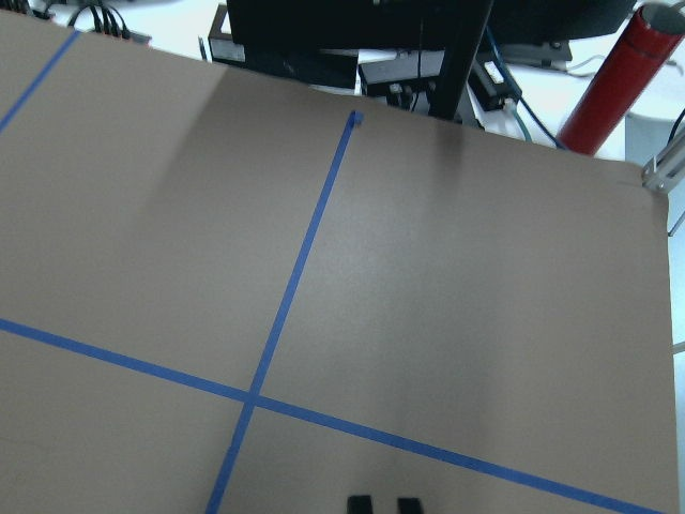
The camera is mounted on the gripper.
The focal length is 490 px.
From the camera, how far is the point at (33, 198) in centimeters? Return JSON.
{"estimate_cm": 54.9}
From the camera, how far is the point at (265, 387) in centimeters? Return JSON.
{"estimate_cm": 46.8}
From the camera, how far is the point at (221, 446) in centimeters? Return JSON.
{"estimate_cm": 44.1}
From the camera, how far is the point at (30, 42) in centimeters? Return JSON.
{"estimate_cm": 66.3}
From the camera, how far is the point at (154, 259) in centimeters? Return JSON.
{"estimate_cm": 52.3}
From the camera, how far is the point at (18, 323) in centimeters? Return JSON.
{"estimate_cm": 48.2}
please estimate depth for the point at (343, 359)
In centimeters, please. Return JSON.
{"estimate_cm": 48.5}
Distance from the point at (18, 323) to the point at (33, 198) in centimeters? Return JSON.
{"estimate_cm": 14.9}
